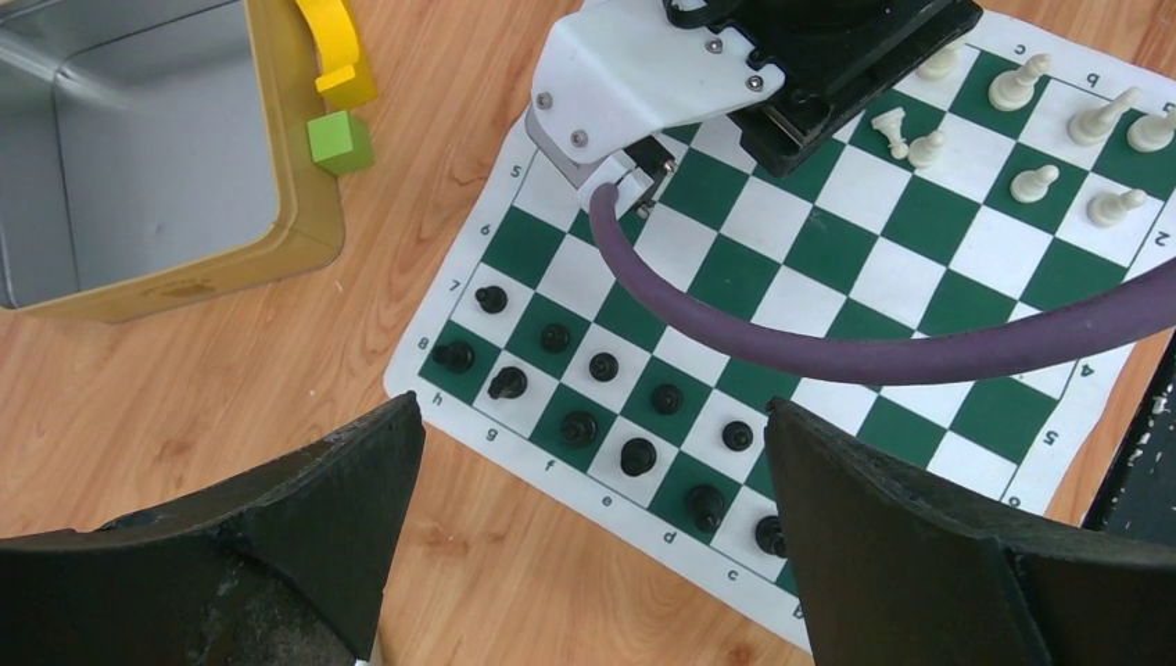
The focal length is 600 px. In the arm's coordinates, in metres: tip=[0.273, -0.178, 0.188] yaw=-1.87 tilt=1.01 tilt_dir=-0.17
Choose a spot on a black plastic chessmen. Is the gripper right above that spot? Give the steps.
Black plastic chessmen: pixel (638, 454)
Spot straight below the gripper: (657, 406)
Error right in the picture ≈ -0.009 m
Error up in the picture ≈ -0.024 m
Picture right, in the arm's axes = (cos(yaw), sin(yaw)) = (cos(-1.87), sin(-1.87)) = (-0.295, -0.956)
Picture up, in the arm's axes = (-sin(yaw), cos(yaw)) = (0.956, -0.295)
Move = error right · picture right + error up · picture up = -0.009 · (-0.295, -0.956) + (-0.024) · (0.956, -0.295) = (-0.020, 0.016) m
Target = tip + move = (0.273, -0.178) + (-0.020, 0.016) = (0.253, -0.162) m
Length of the move = √((-0.020)² + 0.016²) = 0.026 m
Lined up (within 0.02 m)? 0.026 ≥ 0.02, so no
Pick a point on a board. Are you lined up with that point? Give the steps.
Board: pixel (863, 249)
Spot straight below the gripper: (657, 406)
Error right in the picture ≈ 0.106 m
Error up in the picture ≈ 0.083 m
Picture right, in the arm's axes = (cos(yaw), sin(yaw)) = (cos(-1.87), sin(-1.87)) = (-0.295, -0.956)
Picture up, in the arm's axes = (-sin(yaw), cos(yaw)) = (0.956, -0.295)
Move = error right · picture right + error up · picture up = 0.106 · (-0.295, -0.956) + 0.083 · (0.956, -0.295) = (0.048, -0.126) m
Target = tip + move = (0.273, -0.178) + (0.048, -0.126) = (0.321, -0.304) m
Length of the move = √(0.048² + (-0.126)²) = 0.135 m
Lined up (within 0.02 m)? 0.135 ≥ 0.02, so no
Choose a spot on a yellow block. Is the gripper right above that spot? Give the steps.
Yellow block: pixel (344, 83)
Spot straight below the gripper: (657, 406)
Error right in the picture ≈ -0.176 m
Error up in the picture ≈ 0.181 m
Picture right, in the arm's axes = (cos(yaw), sin(yaw)) = (cos(-1.87), sin(-1.87)) = (-0.295, -0.956)
Picture up, in the arm's axes = (-sin(yaw), cos(yaw)) = (0.956, -0.295)
Move = error right · picture right + error up · picture up = -0.176 · (-0.295, -0.956) + 0.181 · (0.956, -0.295) = (0.225, 0.115) m
Target = tip + move = (0.273, -0.178) + (0.225, 0.115) = (0.498, -0.063) m
Length of the move = √(0.225² + 0.115²) = 0.253 m
Lined up (within 0.02 m)? 0.253 ≥ 0.02, so no
